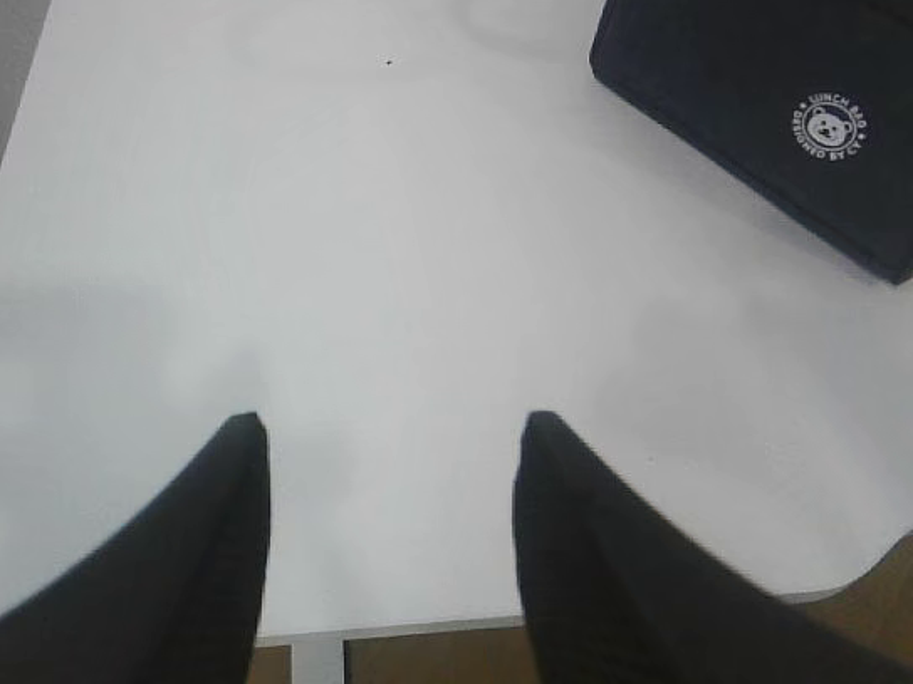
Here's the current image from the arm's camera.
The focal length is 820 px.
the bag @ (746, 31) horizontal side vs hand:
Right.
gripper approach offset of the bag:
10.8in.
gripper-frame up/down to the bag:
1.3in up.
